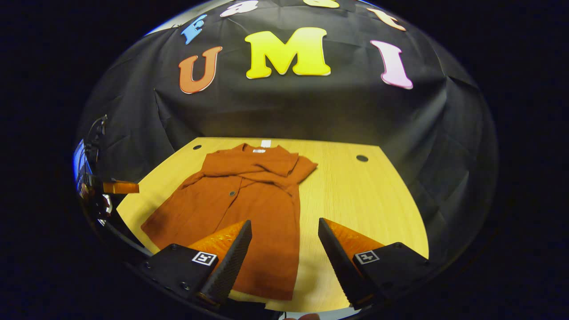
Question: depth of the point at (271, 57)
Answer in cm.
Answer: 43.5

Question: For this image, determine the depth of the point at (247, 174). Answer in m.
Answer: 0.468

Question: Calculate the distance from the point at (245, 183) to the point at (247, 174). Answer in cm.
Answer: 4.0

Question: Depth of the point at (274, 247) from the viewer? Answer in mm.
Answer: 254

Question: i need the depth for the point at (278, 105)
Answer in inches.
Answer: 23.1

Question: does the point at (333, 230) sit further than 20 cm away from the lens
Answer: No.

